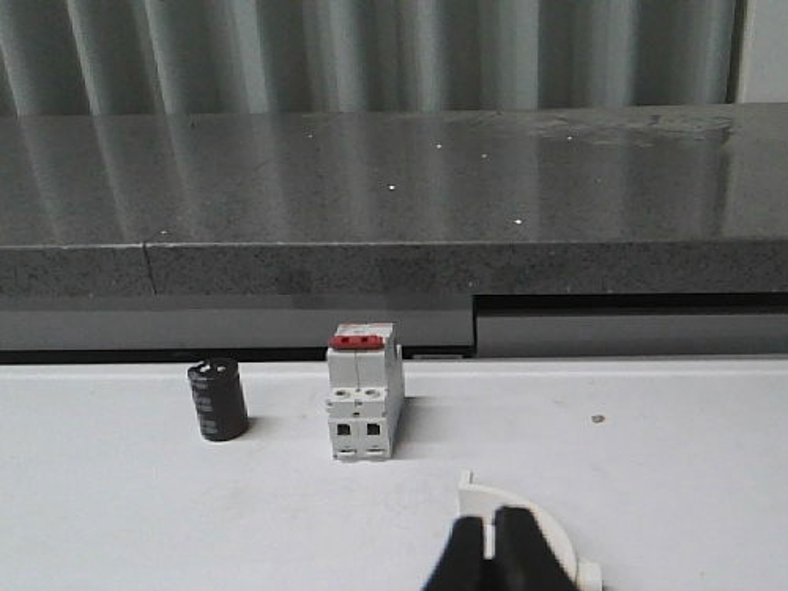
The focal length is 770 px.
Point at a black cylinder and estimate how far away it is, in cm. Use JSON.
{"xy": [218, 402], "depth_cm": 48.5}
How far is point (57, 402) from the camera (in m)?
0.549
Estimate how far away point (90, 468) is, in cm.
47.5
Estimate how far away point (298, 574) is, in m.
0.385
